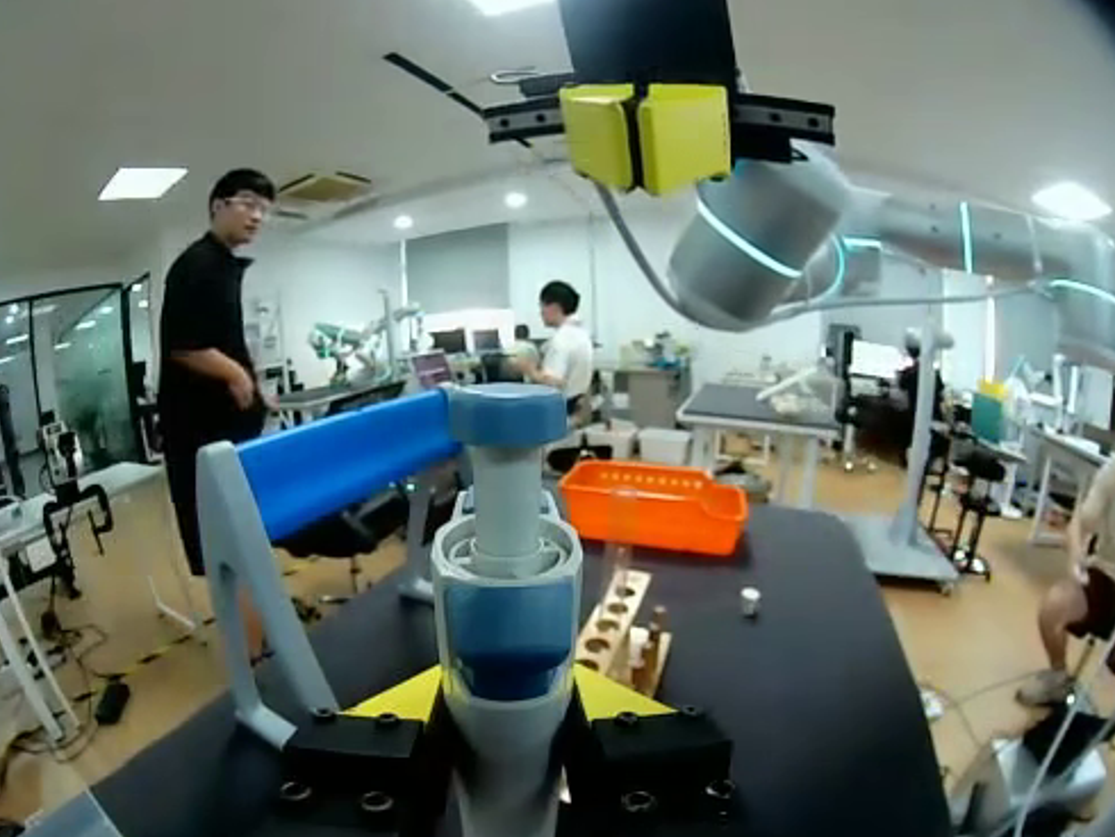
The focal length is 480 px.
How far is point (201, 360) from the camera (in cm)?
104.0
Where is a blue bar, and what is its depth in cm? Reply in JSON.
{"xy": [321, 467], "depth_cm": 34.1}
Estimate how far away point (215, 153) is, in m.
2.350
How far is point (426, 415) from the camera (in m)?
0.469
